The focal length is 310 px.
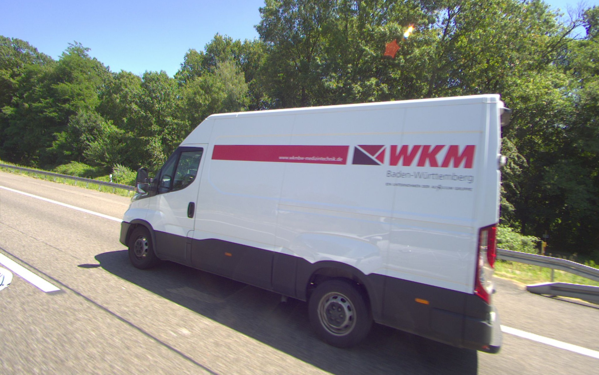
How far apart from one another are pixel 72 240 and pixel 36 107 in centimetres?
6908

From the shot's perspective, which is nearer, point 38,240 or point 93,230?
point 38,240

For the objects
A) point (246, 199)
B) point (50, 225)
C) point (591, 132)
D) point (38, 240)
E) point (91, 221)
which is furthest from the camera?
point (91, 221)

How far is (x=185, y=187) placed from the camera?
4.39 m

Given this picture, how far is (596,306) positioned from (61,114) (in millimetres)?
74571

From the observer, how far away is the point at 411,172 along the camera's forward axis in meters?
3.00

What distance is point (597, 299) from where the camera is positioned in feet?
21.9

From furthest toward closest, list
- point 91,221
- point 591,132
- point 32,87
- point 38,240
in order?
point 32,87
point 91,221
point 38,240
point 591,132

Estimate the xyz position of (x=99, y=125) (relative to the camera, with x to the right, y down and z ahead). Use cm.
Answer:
(-3603, -1212, 5522)

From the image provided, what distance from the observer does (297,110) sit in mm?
3941

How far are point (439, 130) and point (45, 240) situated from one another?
23.6 feet

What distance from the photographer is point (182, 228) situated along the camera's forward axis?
448 centimetres

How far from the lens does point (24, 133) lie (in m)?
60.3

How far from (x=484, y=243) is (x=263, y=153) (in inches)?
104

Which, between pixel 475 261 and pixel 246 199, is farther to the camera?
pixel 246 199

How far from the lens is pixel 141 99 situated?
147ft

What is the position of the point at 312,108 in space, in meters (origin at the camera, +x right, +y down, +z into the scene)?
(0.14, -1.02, 3.75)

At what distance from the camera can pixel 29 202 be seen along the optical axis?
11.6 meters

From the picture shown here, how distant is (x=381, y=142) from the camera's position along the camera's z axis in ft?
10.6

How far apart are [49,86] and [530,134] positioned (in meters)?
77.1

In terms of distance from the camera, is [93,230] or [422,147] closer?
[422,147]

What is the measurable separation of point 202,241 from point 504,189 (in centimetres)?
357

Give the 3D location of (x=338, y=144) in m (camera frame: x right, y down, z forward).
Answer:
(0.43, -0.56, 3.49)
